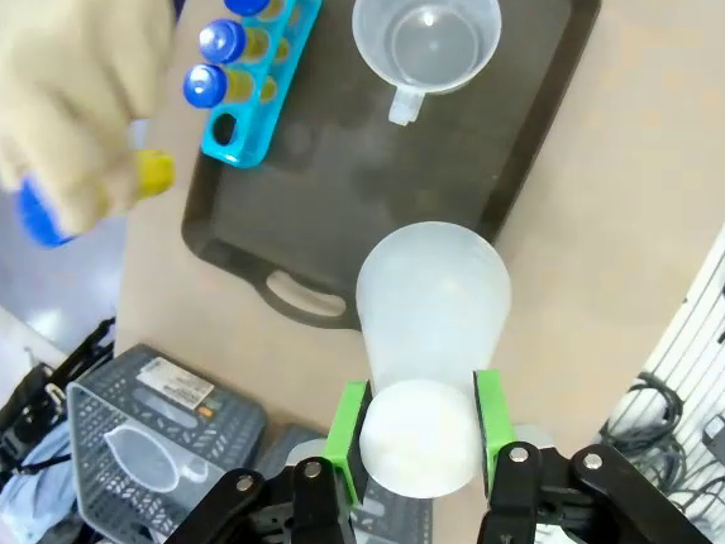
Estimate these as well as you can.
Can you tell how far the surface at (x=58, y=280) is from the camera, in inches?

69.5in

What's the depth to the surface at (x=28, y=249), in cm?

176.0cm

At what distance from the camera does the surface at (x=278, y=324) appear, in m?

0.494m

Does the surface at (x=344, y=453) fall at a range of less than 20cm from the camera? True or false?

true

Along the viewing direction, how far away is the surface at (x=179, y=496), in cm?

63.8cm

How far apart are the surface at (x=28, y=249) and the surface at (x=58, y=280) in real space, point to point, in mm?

243mm

